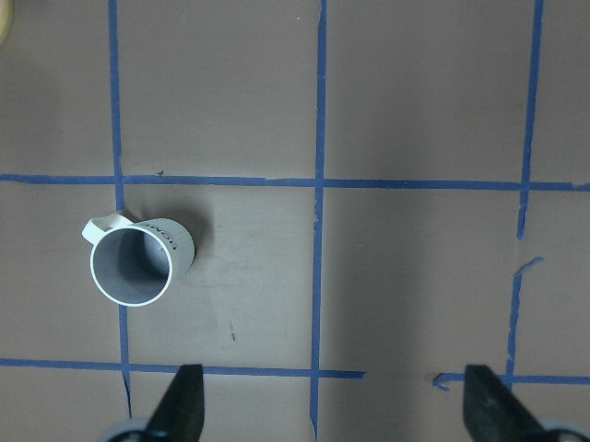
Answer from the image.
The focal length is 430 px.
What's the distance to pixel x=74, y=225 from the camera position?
It's about 521 millimeters away.
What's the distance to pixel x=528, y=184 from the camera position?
It's about 498 millimeters away.
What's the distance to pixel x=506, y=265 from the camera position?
It's about 510 millimeters away.
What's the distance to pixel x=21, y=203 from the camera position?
It's about 519 millimeters away.
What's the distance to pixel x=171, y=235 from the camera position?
It's about 463 millimeters away.
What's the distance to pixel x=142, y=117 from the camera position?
It's about 502 millimeters away.
